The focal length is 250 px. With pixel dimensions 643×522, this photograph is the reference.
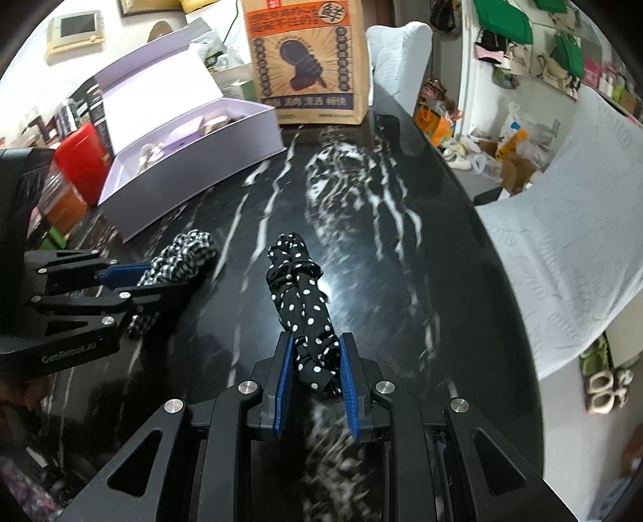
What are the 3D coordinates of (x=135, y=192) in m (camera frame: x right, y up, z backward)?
(-0.188, 0.085, -0.195)

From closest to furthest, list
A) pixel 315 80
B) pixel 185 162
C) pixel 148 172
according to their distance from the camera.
1. pixel 148 172
2. pixel 185 162
3. pixel 315 80

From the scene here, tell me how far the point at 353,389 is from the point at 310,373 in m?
0.032

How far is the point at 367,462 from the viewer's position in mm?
92

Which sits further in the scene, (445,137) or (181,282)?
(445,137)

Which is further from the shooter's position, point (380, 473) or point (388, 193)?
point (388, 193)

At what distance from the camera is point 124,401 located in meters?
0.118

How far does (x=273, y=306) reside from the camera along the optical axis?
5.96 inches

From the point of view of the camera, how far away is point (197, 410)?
6.5 centimetres

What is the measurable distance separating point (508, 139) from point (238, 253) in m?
2.037

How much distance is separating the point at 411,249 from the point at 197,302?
155 mm

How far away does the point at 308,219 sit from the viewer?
0.635ft

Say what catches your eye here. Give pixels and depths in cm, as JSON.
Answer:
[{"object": "brown paper bag", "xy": [307, 64], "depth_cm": 24.1}, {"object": "counter", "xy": [402, 261], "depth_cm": 15.9}]

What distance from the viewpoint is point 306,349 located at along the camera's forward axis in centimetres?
10.6

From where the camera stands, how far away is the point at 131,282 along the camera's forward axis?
0.149 metres

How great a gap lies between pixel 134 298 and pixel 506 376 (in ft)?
0.738

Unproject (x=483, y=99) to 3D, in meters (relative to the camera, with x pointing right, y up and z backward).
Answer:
(1.262, 1.323, -1.198)

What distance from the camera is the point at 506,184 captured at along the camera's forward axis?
122.6 centimetres
